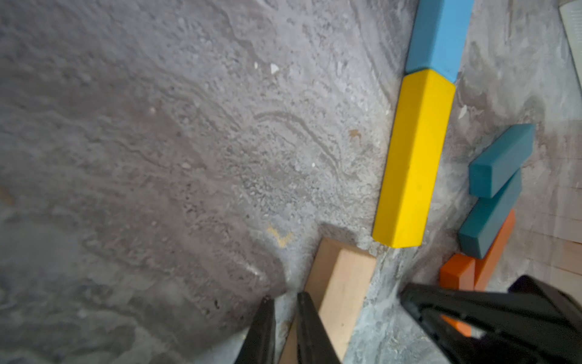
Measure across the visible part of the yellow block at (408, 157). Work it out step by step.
Real size ≈ 3.0 cm
Endpoints: (388, 153), (438, 164)
Size in pixels = √((438 - 388)² + (164 - 153)²) = 51 px
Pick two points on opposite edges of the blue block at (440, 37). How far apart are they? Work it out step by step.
Real size ≈ 2.9 cm
Endpoints: (413, 31), (464, 42)
Size in pixels = √((464 - 413)² + (42 - 31)²) = 52 px
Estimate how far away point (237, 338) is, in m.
0.091
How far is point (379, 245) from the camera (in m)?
0.129
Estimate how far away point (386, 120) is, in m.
0.114
